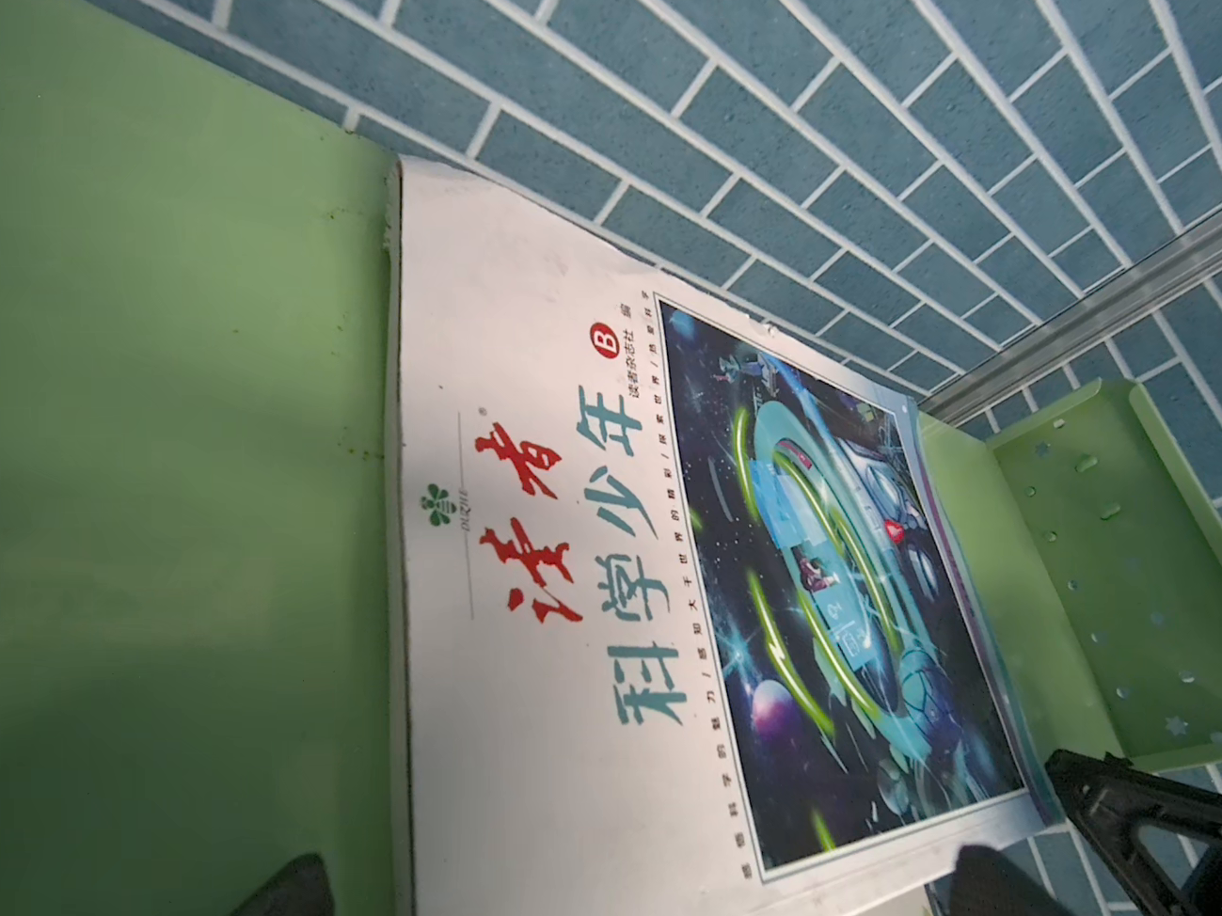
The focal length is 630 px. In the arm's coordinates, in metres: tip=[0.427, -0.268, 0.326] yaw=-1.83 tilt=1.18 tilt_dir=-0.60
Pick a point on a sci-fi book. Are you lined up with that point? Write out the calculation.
Sci-fi book: pixel (704, 744)
Going straight down, the gripper lands at: (535, 898)
Offset right in the image ≈ 0.043 m
Offset up in the image ≈ 0.031 m
Image right, in the arm's axes = (cos(yaw), sin(yaw)) = (cos(-1.83), sin(-1.83)) = (-0.256, -0.967)
Image up, in the arm's axes = (-sin(yaw), cos(yaw)) = (0.967, -0.256)
Move = offset right × image right + offset up × image up = 0.043 × (-0.256, -0.967) + 0.031 × (0.967, -0.256) = (0.019, -0.050) m
Goal = tip + move = (0.427, -0.268) + (0.019, -0.050) = (0.446, -0.318) m
Length of the move = √(0.019² + (-0.050)²) = 0.053 m
Lined up (within 0.02 m)? 0.053 ≥ 0.02, so no
